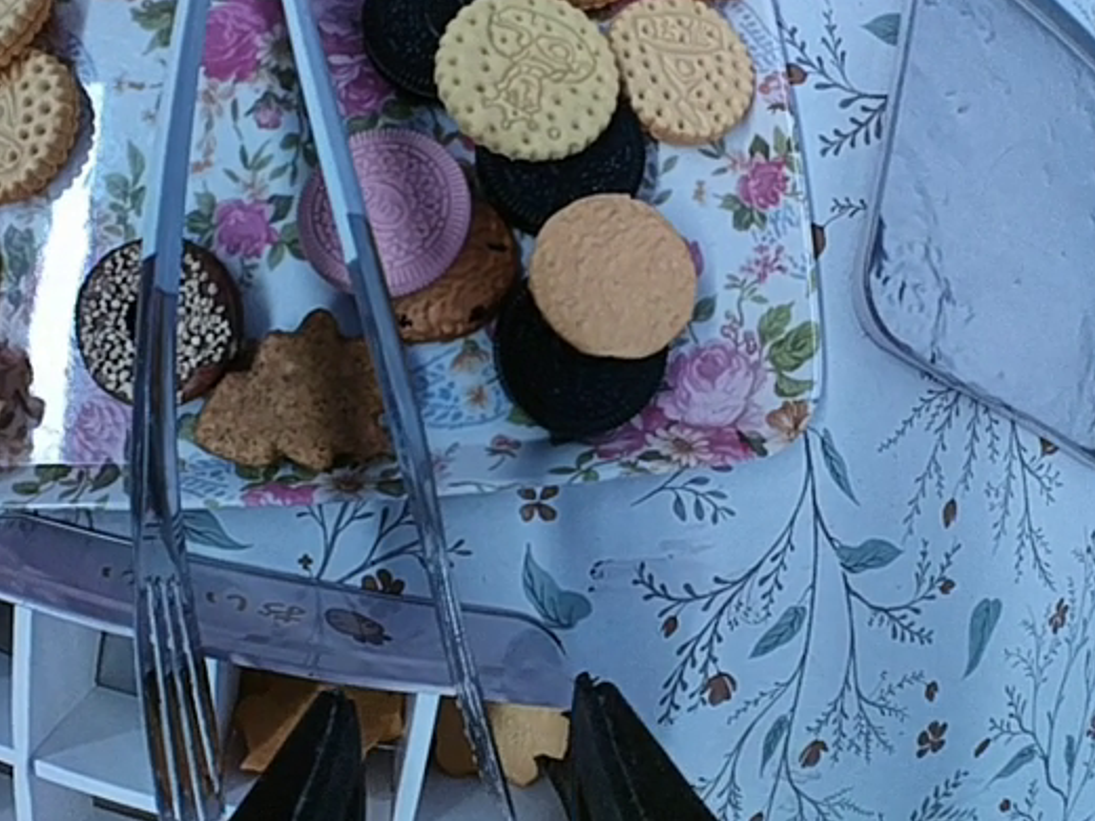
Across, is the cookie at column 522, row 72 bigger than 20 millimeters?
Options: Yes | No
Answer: Yes
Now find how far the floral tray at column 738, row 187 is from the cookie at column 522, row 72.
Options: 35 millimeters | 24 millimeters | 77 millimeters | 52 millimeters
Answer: 77 millimeters
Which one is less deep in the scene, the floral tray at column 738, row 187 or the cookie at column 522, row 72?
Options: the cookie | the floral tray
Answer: the cookie
